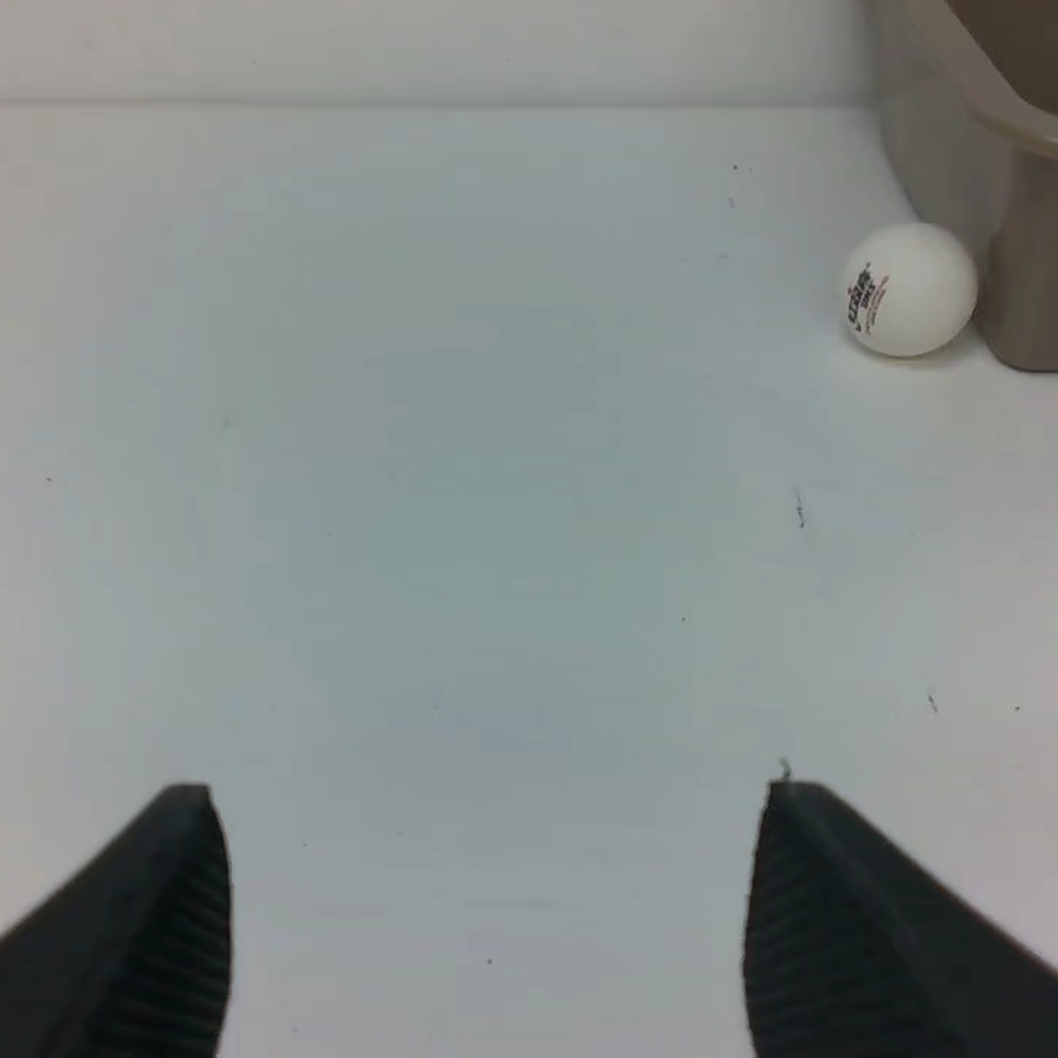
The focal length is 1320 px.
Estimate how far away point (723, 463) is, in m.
0.373
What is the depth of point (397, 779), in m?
0.289
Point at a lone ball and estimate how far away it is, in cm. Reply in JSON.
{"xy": [908, 290], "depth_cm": 39.0}
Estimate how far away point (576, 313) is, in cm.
43.0
